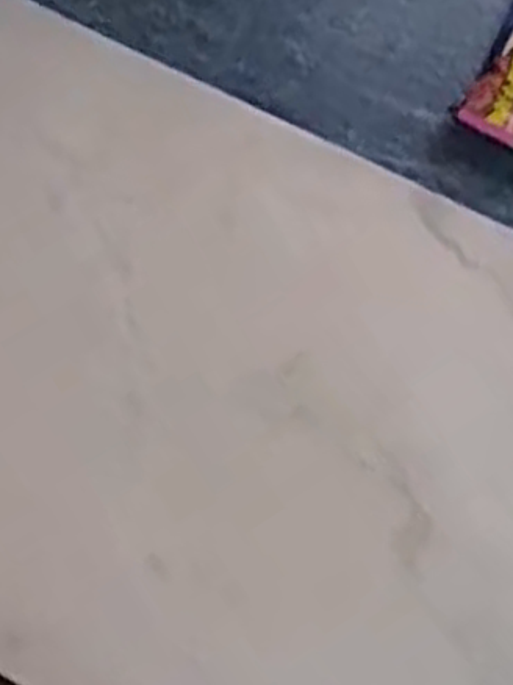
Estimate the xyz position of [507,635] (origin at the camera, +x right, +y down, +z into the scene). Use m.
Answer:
(0.128, 0.150, 0.524)

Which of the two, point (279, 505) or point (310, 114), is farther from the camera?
point (310, 114)

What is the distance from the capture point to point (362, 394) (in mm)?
559

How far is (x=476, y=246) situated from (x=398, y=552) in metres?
0.176

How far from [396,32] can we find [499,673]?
365 mm

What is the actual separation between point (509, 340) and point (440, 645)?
17.0 cm

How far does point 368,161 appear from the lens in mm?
593

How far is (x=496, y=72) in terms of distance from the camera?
61.7 centimetres

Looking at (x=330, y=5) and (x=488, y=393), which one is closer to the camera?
(x=488, y=393)

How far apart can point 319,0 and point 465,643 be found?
375 mm

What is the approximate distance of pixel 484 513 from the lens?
1.788 ft

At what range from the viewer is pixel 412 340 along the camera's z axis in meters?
0.571

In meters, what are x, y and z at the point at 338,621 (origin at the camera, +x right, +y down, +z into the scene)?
(0.042, 0.142, 0.519)

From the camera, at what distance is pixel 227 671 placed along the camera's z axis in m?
0.511

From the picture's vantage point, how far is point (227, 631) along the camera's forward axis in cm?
51.6

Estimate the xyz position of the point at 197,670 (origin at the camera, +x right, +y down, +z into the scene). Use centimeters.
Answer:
(-2.9, 16.6, 50.9)

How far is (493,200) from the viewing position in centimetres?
60.0

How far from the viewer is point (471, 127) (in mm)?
610

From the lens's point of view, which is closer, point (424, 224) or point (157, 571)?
point (157, 571)

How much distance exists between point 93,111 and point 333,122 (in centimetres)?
13.7
